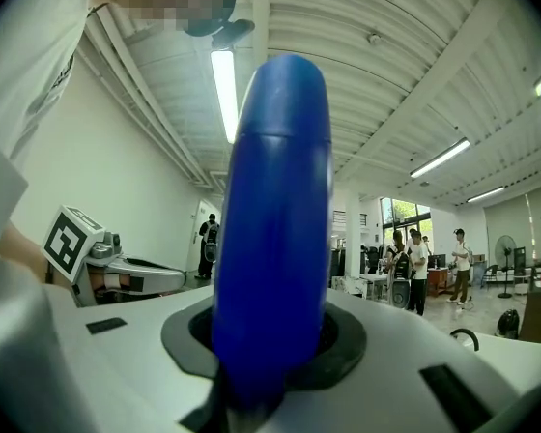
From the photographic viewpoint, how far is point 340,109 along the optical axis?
1.43 meters

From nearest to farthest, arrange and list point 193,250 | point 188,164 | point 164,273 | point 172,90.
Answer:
point 164,273
point 172,90
point 188,164
point 193,250

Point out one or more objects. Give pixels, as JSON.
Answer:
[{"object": "bottle", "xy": [276, 220]}]

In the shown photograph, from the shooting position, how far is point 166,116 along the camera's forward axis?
161.9 cm

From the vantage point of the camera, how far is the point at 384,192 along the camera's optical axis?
299.7cm

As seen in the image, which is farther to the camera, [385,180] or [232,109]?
[385,180]

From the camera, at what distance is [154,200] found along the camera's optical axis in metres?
2.04

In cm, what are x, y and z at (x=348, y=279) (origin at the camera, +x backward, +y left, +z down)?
(-217.8, -127.4, 105.2)

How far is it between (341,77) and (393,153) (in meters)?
1.70

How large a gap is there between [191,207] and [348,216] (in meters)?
3.58

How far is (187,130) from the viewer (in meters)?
1.96

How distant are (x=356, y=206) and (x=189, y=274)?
13.388 ft

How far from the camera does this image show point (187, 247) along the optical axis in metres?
3.35

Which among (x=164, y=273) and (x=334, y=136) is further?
(x=334, y=136)

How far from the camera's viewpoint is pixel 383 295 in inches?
106.70

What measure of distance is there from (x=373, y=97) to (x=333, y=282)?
279.2 cm

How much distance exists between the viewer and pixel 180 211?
2.87 metres

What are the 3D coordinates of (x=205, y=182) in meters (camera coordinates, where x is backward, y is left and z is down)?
(-3.142, 1.503, -0.779)
